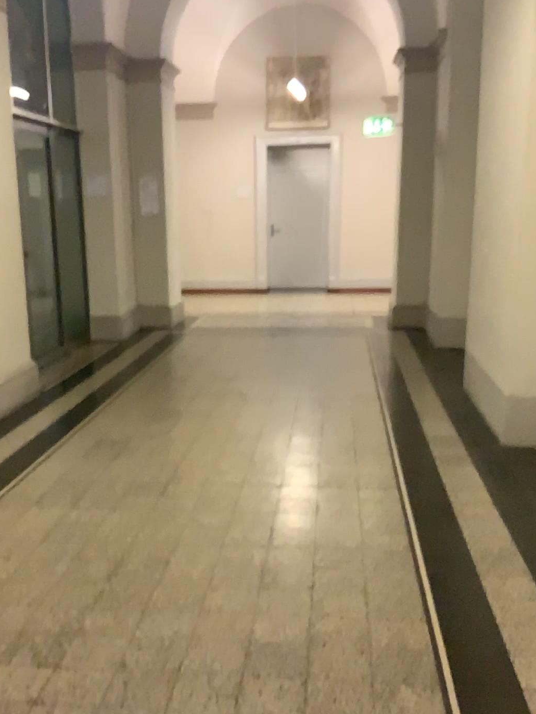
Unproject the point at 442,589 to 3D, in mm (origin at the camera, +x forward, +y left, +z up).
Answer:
(3155, -658, -884)

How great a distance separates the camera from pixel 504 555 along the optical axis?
11.3ft

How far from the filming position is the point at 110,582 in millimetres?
3210

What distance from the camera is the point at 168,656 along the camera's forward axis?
2.68 m

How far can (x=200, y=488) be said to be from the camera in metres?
4.27

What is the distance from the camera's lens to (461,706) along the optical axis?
2385mm

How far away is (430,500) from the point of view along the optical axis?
13.4 feet

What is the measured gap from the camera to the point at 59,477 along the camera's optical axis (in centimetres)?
445

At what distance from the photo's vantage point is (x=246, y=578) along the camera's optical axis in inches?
128

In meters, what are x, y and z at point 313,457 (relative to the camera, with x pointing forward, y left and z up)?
(4.74, -0.26, -0.57)

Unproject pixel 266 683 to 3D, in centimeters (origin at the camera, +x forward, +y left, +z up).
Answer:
(252, 0, -100)

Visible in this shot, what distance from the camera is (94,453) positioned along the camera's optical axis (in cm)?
485
